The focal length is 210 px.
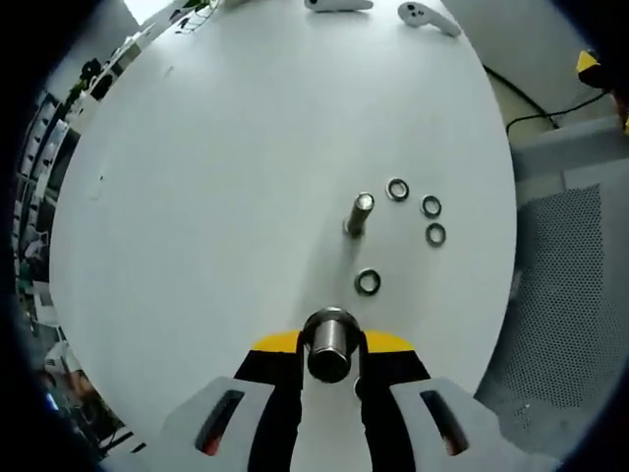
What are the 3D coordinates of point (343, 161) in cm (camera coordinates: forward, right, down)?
(16.5, 1.3, -6.5)

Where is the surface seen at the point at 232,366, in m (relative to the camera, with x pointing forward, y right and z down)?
(0.145, -0.084, 0.111)

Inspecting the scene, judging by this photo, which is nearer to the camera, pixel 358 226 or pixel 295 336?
pixel 295 336

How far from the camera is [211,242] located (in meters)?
0.160

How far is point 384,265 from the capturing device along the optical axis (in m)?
0.153

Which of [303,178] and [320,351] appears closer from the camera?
[320,351]

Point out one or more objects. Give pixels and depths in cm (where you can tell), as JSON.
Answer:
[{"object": "threaded stud", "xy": [358, 213]}, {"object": "stout grey metal cylinder", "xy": [330, 344], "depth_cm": 7.9}, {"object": "worktop", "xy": [216, 177], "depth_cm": 16.8}]

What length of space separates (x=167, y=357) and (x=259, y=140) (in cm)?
24.5

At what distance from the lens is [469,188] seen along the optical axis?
159 millimetres

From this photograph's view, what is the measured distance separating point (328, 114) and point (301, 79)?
0.232 feet

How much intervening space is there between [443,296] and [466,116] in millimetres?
203

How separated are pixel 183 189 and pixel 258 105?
0.117 m

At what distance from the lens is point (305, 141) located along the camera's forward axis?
16.9 centimetres

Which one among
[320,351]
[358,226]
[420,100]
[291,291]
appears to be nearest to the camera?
[320,351]

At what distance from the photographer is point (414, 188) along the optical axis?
160mm

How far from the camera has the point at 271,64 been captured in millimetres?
192

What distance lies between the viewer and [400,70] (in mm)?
183

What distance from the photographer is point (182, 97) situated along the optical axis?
0.194m
